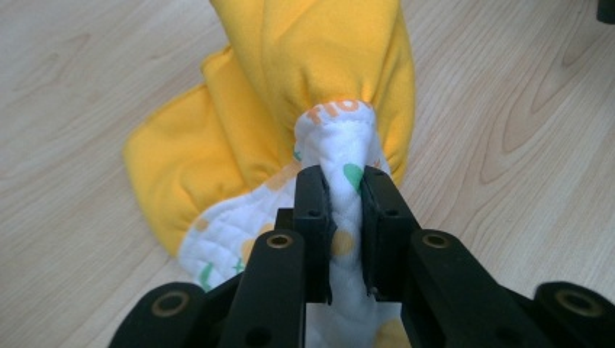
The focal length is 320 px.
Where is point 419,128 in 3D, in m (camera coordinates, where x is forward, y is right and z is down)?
(0.207, 0.074, -0.030)

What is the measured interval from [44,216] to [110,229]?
0.04 m

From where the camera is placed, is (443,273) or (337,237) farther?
(337,237)

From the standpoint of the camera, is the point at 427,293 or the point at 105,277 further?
the point at 105,277

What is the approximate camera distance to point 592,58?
0.23 m

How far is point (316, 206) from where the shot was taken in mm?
81

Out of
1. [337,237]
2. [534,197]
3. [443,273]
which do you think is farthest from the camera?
[534,197]

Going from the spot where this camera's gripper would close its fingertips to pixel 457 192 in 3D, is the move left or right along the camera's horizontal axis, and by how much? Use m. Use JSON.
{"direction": "right", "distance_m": 0.083}

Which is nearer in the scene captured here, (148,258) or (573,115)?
(148,258)

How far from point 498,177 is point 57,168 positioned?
27.4 cm

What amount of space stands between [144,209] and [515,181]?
224 millimetres

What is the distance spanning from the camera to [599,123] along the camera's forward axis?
211 millimetres

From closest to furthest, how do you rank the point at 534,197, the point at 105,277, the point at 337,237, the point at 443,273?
the point at 443,273 → the point at 337,237 → the point at 105,277 → the point at 534,197

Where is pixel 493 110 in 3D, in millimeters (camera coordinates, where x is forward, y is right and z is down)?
(212, 126, -43)

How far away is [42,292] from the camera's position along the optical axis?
0.559 feet

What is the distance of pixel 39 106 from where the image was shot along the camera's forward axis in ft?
0.67

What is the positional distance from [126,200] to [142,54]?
10.6 cm

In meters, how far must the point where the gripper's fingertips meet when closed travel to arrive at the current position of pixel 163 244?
0.11

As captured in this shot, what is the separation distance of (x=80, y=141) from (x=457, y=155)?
24.1cm

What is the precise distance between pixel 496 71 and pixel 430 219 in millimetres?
122

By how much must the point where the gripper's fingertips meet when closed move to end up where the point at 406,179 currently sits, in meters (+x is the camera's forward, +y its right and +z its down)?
(0.082, 0.052, -0.004)

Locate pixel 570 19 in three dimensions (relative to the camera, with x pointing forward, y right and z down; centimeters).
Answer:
(23.8, 20.0, -11.8)

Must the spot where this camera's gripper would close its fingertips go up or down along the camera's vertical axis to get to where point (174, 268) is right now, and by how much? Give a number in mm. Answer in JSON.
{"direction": "down", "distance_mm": 46}

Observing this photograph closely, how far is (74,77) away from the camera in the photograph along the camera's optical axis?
213 millimetres

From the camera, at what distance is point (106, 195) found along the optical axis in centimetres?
18.8

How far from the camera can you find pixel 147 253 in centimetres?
17.8

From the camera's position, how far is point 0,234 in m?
0.18
